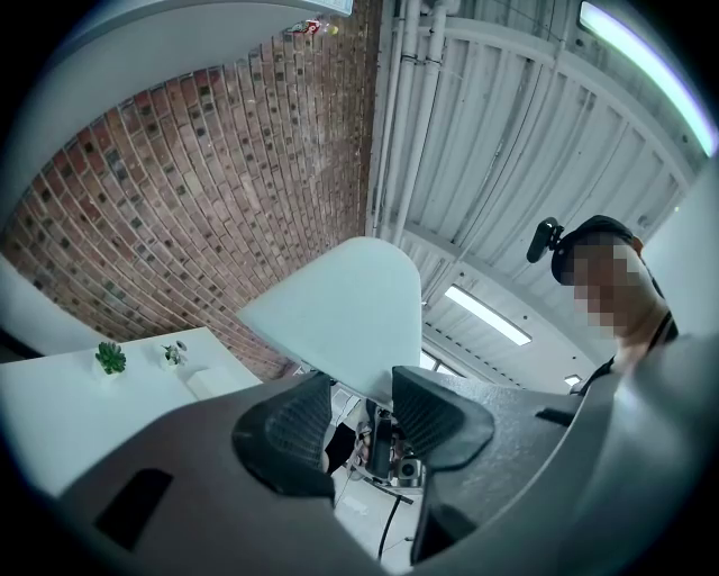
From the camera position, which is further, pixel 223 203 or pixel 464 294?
pixel 464 294

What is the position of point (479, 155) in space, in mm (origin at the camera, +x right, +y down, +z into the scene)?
(1004, -1108, 1065)

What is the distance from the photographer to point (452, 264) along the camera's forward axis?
6.551 feet

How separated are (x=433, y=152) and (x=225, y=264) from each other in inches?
74.98

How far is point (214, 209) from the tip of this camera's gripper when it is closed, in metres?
0.98

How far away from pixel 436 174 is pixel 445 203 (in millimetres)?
304

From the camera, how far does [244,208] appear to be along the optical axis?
76.4 cm

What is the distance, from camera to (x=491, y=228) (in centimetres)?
140.8

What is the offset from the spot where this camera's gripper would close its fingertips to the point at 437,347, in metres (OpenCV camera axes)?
(1.478, 1.144, 2.939)

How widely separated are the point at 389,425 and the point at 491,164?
1827 mm

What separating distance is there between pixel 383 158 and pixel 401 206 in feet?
1.50

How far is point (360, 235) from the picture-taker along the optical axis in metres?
2.04

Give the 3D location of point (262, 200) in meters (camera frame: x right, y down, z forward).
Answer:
(-0.560, -0.481, 0.827)

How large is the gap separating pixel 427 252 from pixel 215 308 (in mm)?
2298

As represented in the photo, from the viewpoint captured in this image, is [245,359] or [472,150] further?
[245,359]

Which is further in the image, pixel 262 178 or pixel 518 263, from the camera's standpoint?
pixel 518 263

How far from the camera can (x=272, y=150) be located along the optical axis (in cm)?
69.0

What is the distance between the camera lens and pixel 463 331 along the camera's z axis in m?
2.67

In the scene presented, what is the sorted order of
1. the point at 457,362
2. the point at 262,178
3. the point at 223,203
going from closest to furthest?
the point at 223,203, the point at 262,178, the point at 457,362

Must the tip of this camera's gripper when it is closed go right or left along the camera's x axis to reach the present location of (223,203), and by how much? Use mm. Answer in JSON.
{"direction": "left", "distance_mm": 687}

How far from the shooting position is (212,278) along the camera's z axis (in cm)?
80.3

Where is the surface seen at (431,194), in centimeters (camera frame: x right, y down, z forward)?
(74.6, -96.8, 159.5)

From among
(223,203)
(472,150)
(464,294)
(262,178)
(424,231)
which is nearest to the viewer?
(223,203)

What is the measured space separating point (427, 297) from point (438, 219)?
4.298 ft

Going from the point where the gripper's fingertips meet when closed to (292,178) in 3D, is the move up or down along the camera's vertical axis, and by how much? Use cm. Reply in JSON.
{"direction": "up", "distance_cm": 71.0}

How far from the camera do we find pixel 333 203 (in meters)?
1.32

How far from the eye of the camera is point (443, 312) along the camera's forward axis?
2.72 metres
